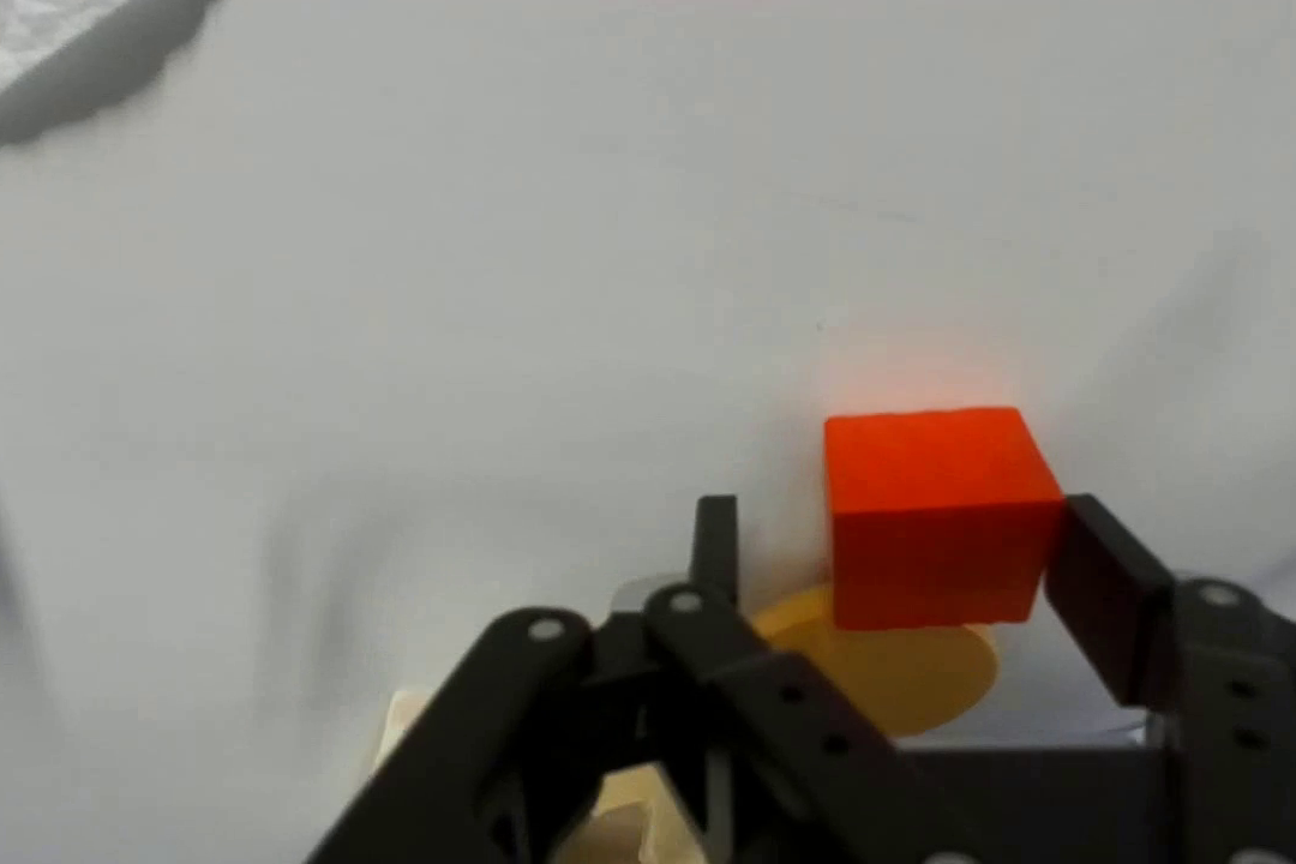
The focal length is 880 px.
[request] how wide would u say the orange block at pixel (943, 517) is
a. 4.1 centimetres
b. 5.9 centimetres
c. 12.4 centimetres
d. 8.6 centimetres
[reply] a. 4.1 centimetres
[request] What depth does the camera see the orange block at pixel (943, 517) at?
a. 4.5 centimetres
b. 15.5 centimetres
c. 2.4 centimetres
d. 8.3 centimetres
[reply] b. 15.5 centimetres
